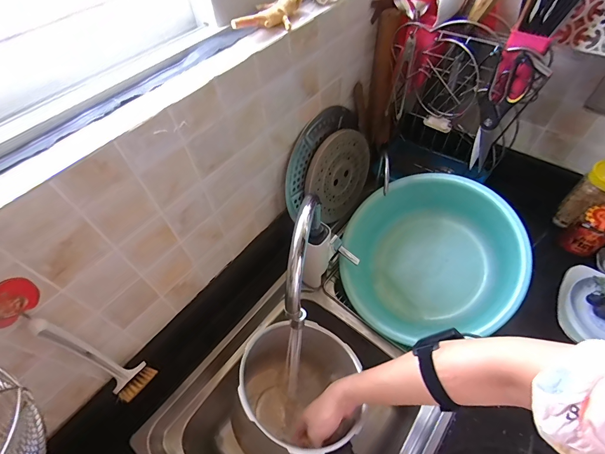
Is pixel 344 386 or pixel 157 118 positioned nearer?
pixel 157 118

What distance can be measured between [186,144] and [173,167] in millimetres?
36

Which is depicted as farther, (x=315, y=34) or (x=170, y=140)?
(x=315, y=34)

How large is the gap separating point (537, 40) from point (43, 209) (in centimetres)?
72.2

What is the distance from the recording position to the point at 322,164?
70.2 cm

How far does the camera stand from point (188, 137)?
434 mm

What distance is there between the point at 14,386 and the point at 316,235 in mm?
453

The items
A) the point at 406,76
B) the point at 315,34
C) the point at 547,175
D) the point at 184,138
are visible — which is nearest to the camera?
the point at 184,138

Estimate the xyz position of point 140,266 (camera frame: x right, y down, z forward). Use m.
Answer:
(-0.239, 0.058, 0.477)

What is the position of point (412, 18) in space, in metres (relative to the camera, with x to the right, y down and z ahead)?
(0.207, -0.392, 0.608)

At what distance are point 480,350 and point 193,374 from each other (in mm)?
567

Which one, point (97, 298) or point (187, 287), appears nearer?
point (97, 298)

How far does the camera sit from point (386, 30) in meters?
0.66

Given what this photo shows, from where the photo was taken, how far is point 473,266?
2.472ft

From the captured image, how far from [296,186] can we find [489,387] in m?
0.47

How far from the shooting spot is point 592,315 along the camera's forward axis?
25.08 inches

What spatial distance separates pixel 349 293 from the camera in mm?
735

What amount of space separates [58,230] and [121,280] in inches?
5.04

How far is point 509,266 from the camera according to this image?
67.1 centimetres

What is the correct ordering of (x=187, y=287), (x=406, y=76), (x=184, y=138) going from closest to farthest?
(x=184, y=138) < (x=187, y=287) < (x=406, y=76)

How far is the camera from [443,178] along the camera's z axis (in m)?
0.72

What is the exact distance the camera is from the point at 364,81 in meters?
0.73

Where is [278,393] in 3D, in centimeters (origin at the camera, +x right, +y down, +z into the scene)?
(-4.7, 32.1, 62.0)
